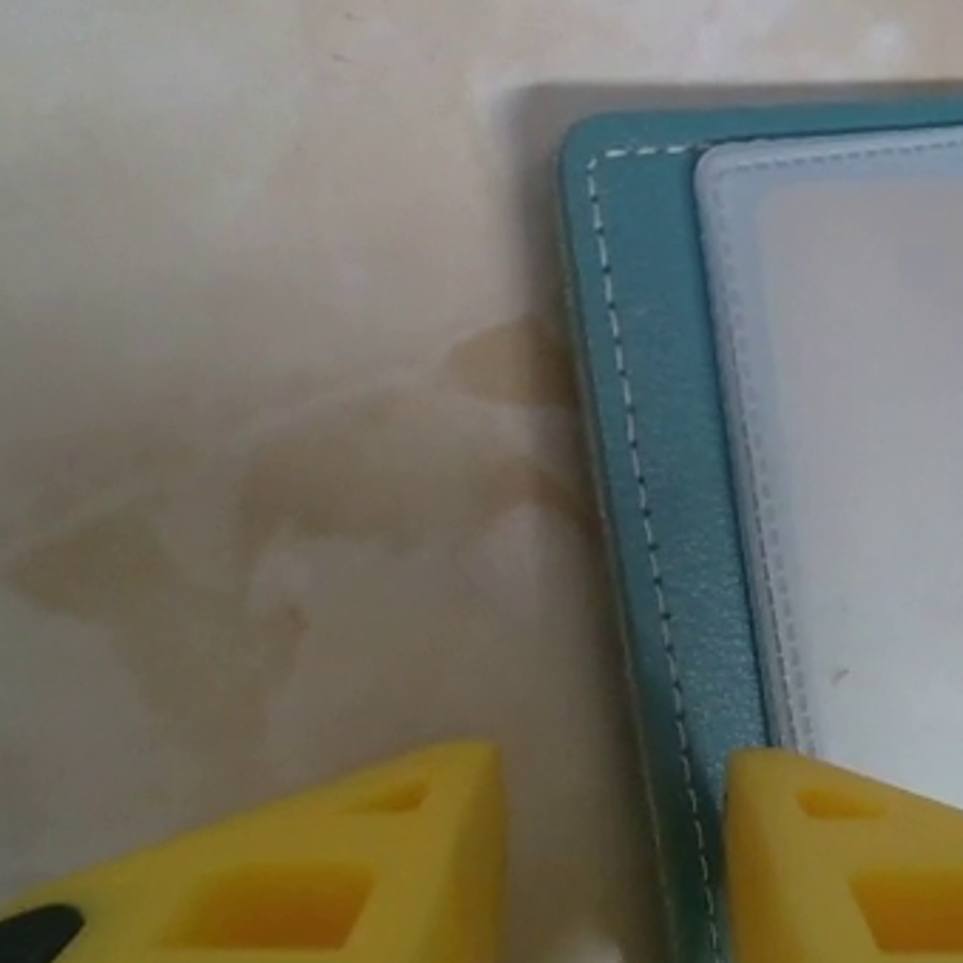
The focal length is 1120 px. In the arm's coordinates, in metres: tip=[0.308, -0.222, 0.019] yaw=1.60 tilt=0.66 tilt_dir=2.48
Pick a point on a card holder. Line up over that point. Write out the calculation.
Card holder: pixel (637, 552)
Going straight down, the gripper lands at: (587, 779)
Error right in the image ≈ 0.002 m
Error up in the image ≈ 0.021 m
Image right, in the arm's axes = (cos(yaw), sin(yaw)) = (cos(1.60), sin(1.60)) = (-0.029, 1.000)
Image up, in the arm's axes = (-sin(yaw), cos(yaw)) = (-1.000, -0.029)
Move = error right · image right + error up · image up = 0.002 · (-0.029, 1.000) + 0.021 · (-1.000, -0.029) = (-0.021, 0.001) m
Goal = tip + move = (0.308, -0.222) + (-0.021, 0.001) = (0.287, -0.221) m
Distance to move = √((-0.021)² + 0.001²) = 0.021 m
Lined up already (within 0.02 m)? 0.021 ≥ 0.02, so no
